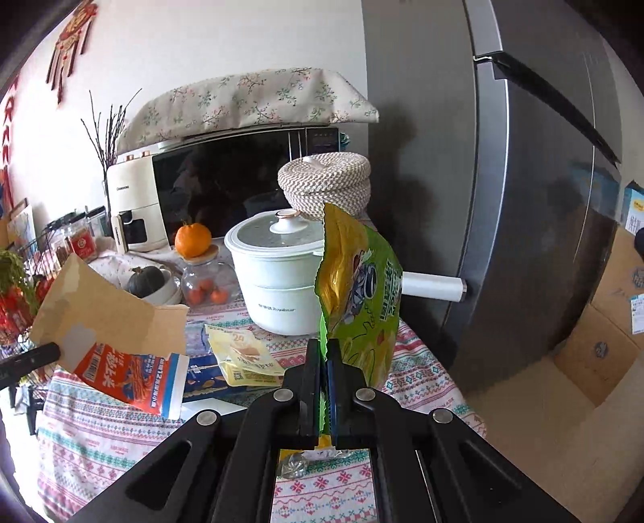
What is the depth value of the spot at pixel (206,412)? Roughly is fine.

67 millimetres.

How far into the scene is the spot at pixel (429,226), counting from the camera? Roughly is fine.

512 millimetres.

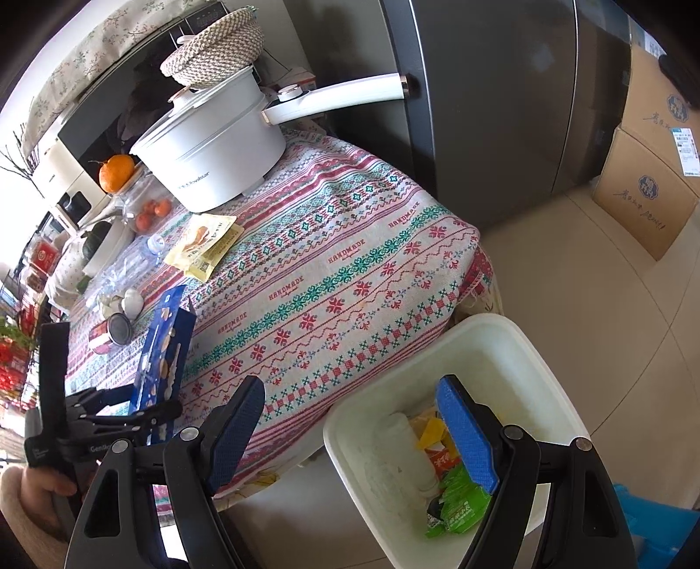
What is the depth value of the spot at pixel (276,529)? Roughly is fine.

407 millimetres.

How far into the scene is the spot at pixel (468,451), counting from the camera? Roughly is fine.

79 millimetres.

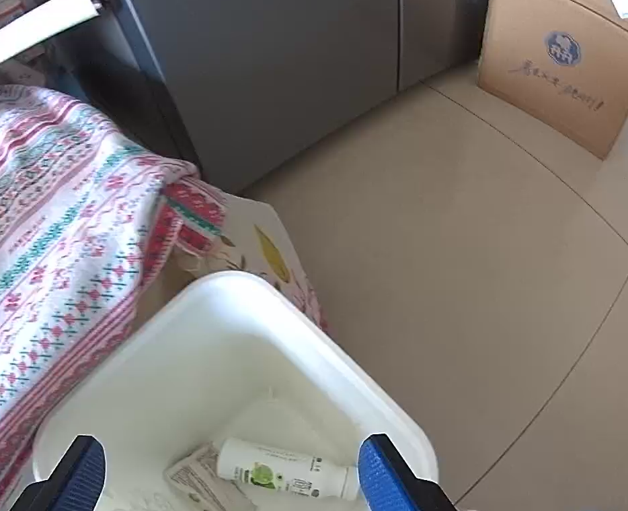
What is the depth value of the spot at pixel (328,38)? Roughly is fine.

537 millimetres.

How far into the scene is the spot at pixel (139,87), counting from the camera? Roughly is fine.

493 millimetres.

